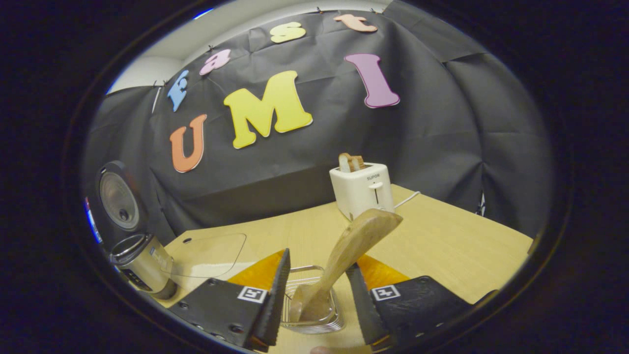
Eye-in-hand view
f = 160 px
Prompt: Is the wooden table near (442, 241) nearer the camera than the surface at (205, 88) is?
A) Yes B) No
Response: A

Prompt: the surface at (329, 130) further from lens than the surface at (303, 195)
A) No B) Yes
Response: A

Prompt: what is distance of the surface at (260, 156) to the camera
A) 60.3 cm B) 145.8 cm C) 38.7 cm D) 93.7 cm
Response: A

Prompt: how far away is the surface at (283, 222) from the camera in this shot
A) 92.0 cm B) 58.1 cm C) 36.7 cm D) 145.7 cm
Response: B

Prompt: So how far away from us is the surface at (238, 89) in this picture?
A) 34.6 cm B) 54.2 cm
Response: B

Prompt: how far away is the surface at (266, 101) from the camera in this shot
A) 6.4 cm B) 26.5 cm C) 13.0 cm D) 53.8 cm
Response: D

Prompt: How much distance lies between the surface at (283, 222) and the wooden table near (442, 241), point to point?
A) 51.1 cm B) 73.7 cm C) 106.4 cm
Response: A

